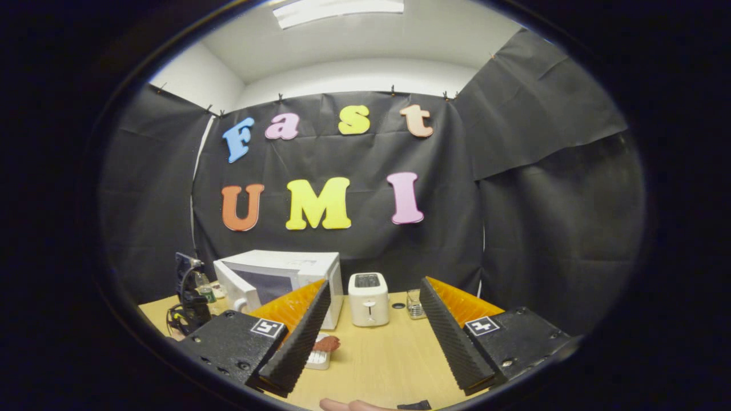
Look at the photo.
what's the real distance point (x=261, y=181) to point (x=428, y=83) 161.9 cm or so.
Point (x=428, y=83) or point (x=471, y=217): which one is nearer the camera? Point (x=471, y=217) sits closer.
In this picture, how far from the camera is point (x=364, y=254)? About 93.1 cm.
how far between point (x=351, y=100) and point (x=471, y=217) Estimated: 116.5 cm.
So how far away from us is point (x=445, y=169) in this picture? Roughly 99.0 cm from the viewpoint.
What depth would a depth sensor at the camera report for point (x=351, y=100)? 106.2 cm.
